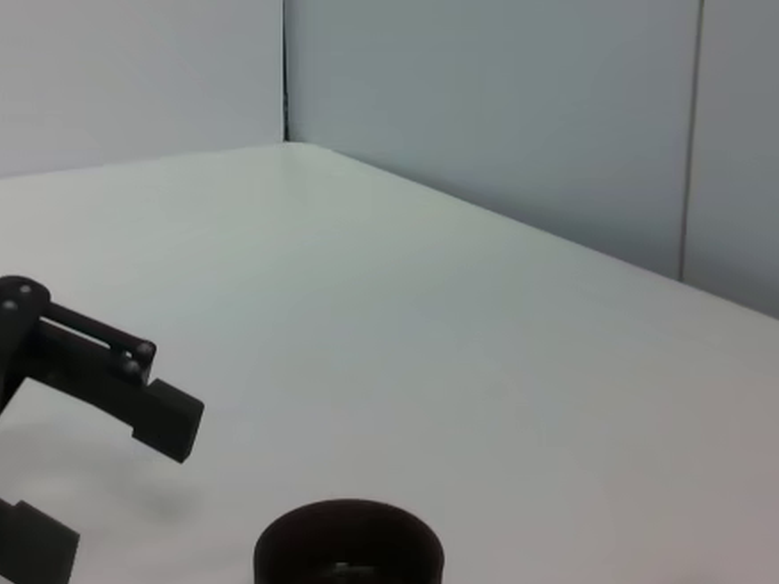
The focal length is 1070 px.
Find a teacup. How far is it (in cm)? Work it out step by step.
Pixel: (349, 563)
Edges: (255, 551), (443, 551)
Size in pixels = 443 - 255 = 188 px
True size ≈ 5.2 cm
Depth = focal length × true size / size in pixels = 1070 × 5.2 / 188 = 29.6 cm
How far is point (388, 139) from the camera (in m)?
0.790
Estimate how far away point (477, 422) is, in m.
0.421
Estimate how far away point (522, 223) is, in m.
0.696
